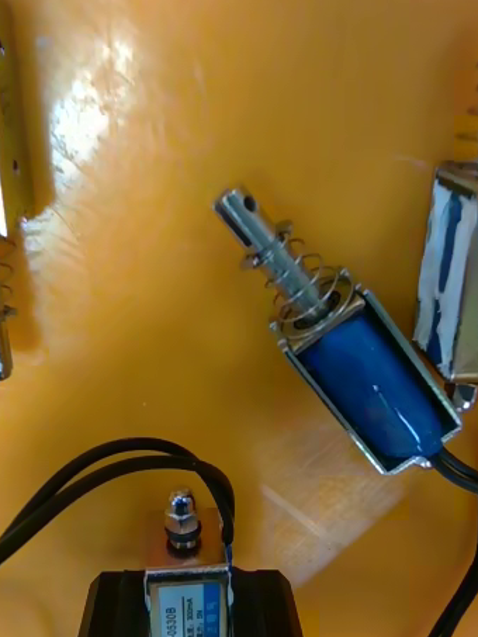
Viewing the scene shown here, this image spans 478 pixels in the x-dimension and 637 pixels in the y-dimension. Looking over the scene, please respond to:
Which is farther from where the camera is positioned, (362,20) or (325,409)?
(325,409)

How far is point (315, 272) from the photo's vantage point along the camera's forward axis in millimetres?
87

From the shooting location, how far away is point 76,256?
8.5cm

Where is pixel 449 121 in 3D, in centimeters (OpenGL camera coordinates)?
(3.1, 2.9, -8.4)

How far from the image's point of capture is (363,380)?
0.277 ft

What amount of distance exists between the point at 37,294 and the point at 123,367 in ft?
0.06

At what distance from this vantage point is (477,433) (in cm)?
10.3

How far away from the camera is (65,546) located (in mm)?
104

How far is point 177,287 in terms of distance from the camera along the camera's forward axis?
89 mm

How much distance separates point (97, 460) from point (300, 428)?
0.04 metres

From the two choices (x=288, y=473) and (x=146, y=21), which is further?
(x=288, y=473)

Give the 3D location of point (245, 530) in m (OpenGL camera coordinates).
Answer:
(0.001, -0.041, -0.107)

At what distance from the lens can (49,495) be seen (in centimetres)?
10.0

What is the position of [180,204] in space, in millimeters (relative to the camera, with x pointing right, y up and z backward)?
(-9, 17, -84)

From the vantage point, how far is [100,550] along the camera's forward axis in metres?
0.10

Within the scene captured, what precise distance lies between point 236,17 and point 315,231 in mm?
32

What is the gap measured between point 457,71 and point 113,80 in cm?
4.9

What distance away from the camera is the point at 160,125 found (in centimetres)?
8.0

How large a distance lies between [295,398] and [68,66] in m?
0.06

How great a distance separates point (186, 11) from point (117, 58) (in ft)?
0.04
